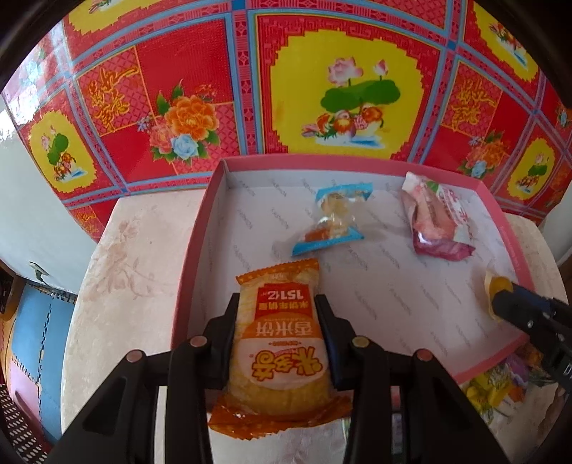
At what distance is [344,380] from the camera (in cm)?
6.4

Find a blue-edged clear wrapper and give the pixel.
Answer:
(330,223)

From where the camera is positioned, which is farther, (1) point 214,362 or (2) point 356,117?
(2) point 356,117

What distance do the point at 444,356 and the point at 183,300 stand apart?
0.558ft

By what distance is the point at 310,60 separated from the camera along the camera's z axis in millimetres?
103

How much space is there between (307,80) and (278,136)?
5.1 centimetres

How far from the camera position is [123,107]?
0.379 ft

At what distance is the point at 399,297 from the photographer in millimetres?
129

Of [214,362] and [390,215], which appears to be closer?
[214,362]

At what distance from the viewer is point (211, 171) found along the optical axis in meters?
0.185

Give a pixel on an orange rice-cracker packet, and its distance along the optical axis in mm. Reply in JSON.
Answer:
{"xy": [281, 342], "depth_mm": 79}

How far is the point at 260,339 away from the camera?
0.081m

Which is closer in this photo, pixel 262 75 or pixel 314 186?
pixel 262 75

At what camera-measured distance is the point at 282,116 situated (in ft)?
0.463

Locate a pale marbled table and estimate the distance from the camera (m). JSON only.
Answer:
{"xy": [118, 285], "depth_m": 0.135}

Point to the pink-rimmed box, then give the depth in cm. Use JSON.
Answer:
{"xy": [195, 250], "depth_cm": 12.3}

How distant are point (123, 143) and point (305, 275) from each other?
0.188 metres

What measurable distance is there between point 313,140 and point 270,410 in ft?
0.570

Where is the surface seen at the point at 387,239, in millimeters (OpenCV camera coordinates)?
(86, -3, 155)

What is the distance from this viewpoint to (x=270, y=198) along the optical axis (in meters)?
0.179

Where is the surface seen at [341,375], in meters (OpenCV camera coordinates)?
(0.023, 0.047, 0.065)
